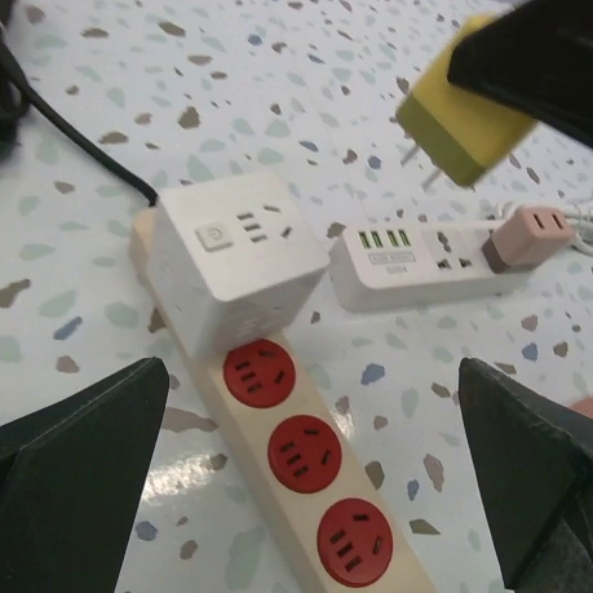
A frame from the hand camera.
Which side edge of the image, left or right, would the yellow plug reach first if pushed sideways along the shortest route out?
right
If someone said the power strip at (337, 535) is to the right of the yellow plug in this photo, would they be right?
no
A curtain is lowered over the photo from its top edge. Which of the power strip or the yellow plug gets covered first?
the yellow plug
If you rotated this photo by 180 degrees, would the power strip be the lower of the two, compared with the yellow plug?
no
